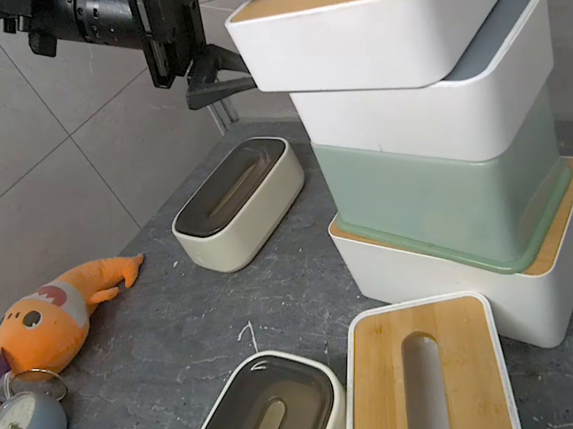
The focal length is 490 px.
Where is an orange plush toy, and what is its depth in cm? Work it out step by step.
Pixel: (40, 335)
Endpoints: (36, 290), (87, 333)
Apparent span = sqrt((87 - 36)**2 + (333 - 290)**2) = 67 px
Actual span ~ 8.5 cm
Depth = focal length * actual span / apparent span = 490 * 8.5 / 67 = 62.2 cm
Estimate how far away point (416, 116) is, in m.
0.333
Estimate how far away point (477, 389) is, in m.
0.366
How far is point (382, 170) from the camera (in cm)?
39.5
